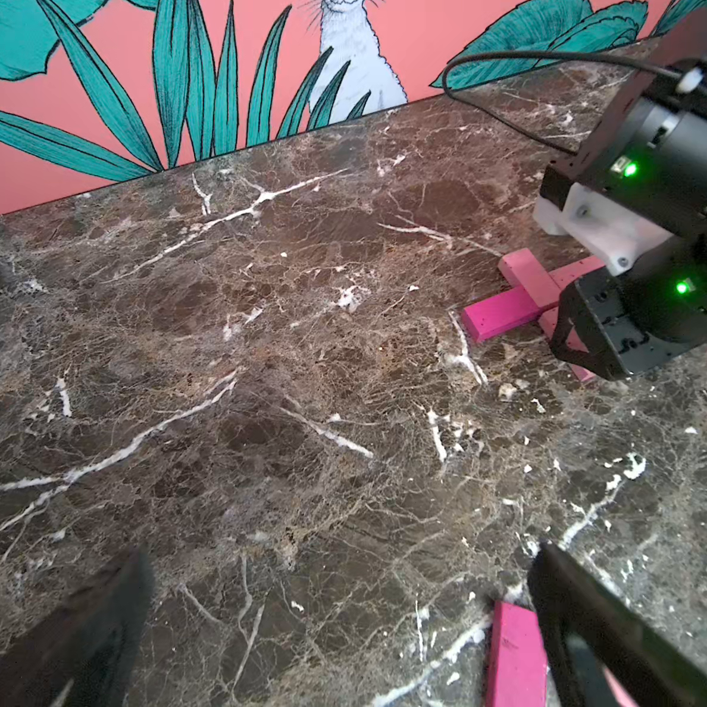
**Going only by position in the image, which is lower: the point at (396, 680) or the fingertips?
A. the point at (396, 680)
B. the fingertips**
A

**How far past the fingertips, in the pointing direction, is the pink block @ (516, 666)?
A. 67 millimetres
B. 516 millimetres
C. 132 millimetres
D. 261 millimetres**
A

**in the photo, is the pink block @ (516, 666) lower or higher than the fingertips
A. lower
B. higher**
A

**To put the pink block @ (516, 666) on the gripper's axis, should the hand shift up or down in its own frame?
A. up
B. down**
B

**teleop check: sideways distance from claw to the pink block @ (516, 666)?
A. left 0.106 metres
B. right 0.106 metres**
B

